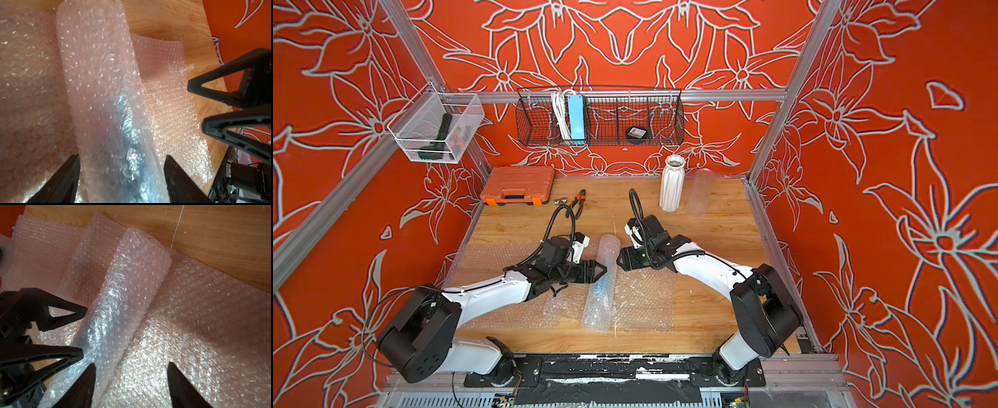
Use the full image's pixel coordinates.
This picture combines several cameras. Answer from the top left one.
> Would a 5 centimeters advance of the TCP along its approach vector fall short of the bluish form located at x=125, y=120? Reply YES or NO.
NO
